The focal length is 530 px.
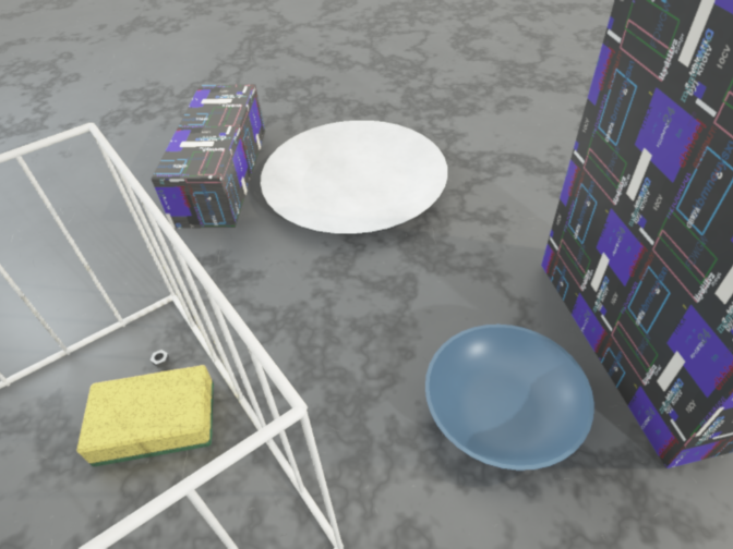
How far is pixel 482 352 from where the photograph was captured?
445mm

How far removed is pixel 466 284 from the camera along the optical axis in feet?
1.688

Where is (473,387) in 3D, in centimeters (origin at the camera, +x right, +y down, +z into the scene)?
(8.7, 9.2, 43.3)

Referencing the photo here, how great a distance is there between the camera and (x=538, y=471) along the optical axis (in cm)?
38.8

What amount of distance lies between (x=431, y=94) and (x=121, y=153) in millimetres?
433

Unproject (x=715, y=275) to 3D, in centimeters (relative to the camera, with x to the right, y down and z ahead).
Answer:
(19.9, 0.0, 30.3)

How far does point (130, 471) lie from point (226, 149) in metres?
0.330

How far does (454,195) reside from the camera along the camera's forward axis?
60.8 centimetres

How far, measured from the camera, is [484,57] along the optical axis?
837 millimetres

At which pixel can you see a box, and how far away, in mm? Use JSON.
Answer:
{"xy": [211, 157], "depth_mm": 562}

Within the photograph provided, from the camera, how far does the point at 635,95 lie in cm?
34.2

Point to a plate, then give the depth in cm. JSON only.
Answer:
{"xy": [353, 177], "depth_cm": 63.4}

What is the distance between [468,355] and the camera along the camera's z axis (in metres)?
0.443

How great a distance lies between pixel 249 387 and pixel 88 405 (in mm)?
154

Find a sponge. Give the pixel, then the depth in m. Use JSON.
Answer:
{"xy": [147, 416], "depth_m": 0.403}

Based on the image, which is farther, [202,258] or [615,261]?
[202,258]

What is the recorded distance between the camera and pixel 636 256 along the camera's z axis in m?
0.372

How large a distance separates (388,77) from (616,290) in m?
0.532

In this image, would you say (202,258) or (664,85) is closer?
(664,85)

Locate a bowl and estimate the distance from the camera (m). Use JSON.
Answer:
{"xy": [509, 397], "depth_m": 0.426}

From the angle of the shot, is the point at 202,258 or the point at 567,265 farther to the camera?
the point at 202,258
